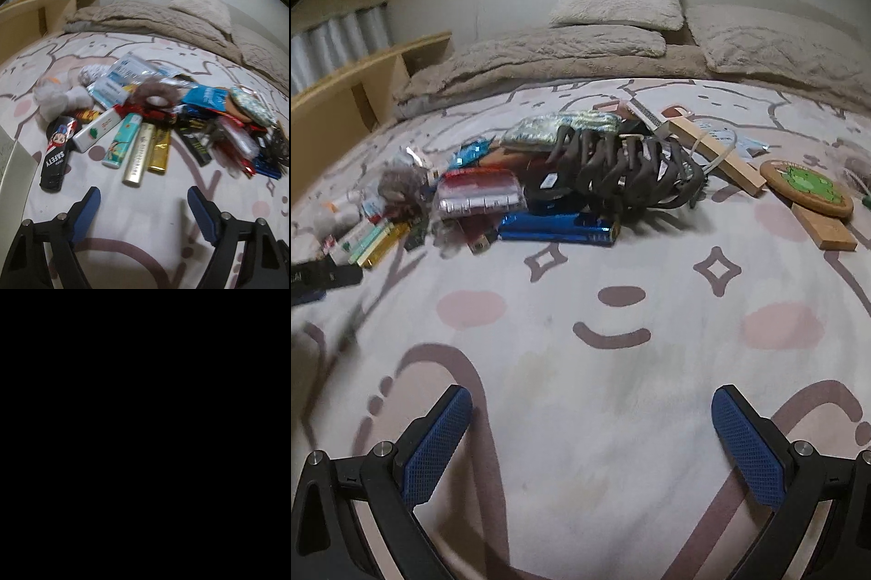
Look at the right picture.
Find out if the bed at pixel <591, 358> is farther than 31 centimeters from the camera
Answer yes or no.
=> no
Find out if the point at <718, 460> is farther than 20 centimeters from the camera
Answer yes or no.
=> no
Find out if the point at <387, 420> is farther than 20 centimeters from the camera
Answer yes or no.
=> no
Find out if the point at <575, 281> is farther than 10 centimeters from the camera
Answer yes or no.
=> yes
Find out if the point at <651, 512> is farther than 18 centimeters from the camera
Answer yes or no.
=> no
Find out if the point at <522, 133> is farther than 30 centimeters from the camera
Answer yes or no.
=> no
